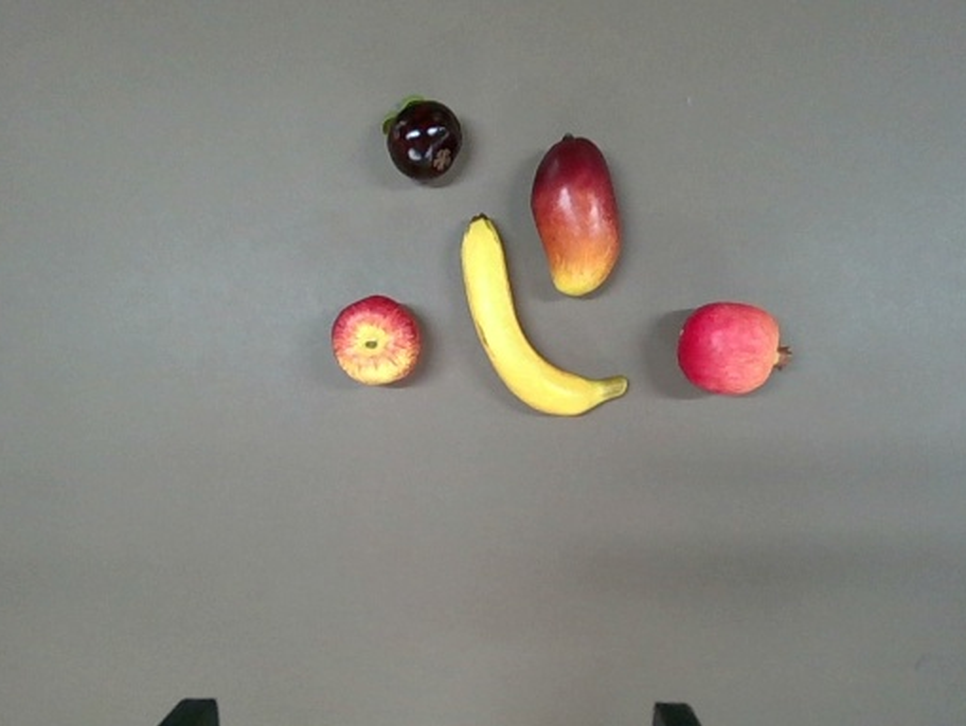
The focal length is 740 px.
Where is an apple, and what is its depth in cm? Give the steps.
Position in the image: (375, 332)
Opposite edges: (332, 340), (419, 340)
Span in the image = 419 - 332 = 87 px
Real span: about 7.0 cm
Depth = focal length * real span / span in the image = 740 * 7.0 / 87 = 59.5 cm
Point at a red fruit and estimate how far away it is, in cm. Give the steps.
Position in the image: (730, 349)
Opposite edges: (693, 383), (766, 310)
Span in the image = sqrt((766 - 693)^2 + (383 - 310)^2) = 103 px
Real span: about 7.7 cm
Depth = focal length * real span / span in the image = 740 * 7.7 / 103 = 55.3 cm
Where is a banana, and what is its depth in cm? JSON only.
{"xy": [554, 389], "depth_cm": 61.3}
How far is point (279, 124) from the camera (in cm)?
62.9
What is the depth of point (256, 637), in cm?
69.5
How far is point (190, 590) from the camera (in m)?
0.693
